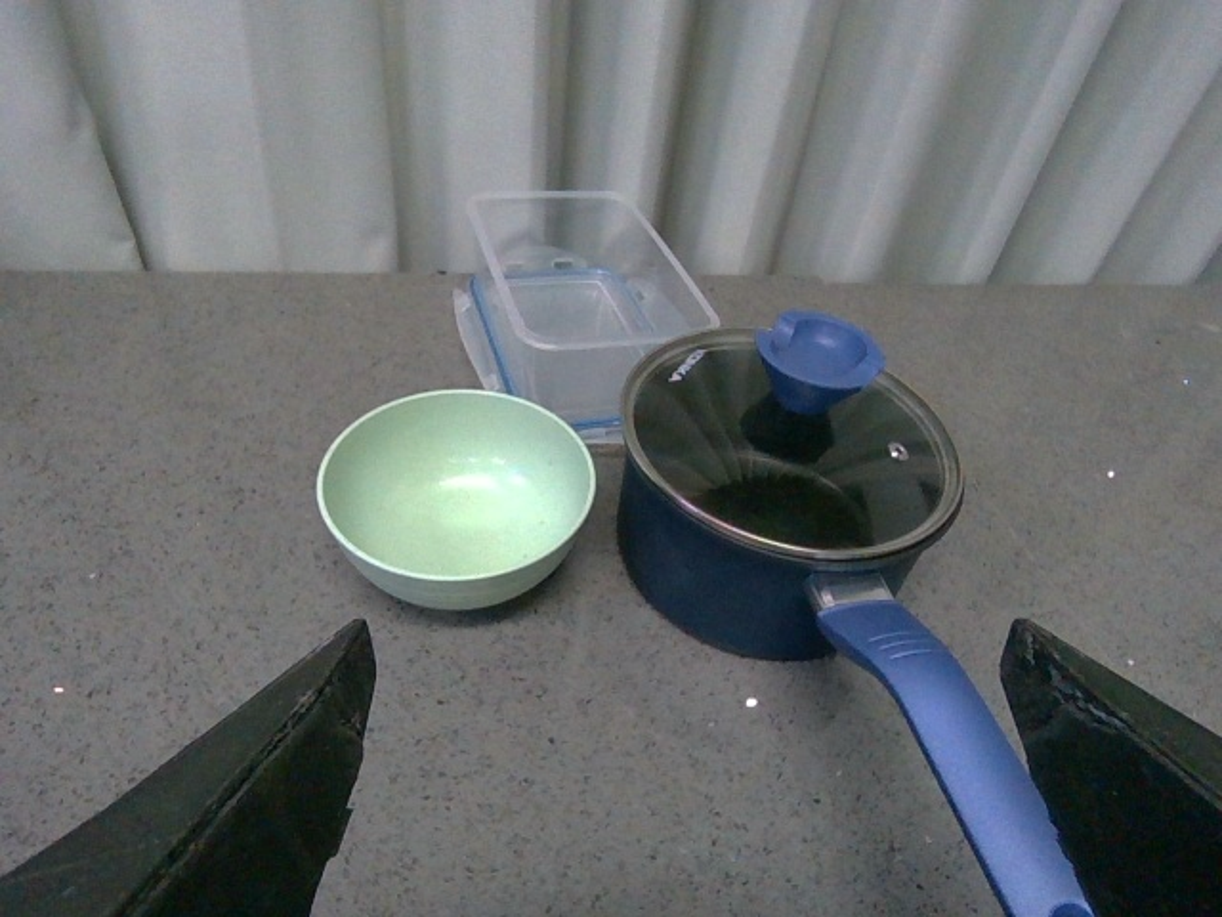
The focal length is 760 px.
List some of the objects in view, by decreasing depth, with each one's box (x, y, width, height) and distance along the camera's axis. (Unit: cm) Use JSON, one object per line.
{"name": "white curtain", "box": [0, 0, 1222, 283], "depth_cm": 66.4}
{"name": "clear plastic container", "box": [454, 191, 266, 250], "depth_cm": 64.5}
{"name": "light green bowl", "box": [317, 390, 279, 219], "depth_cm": 42.3}

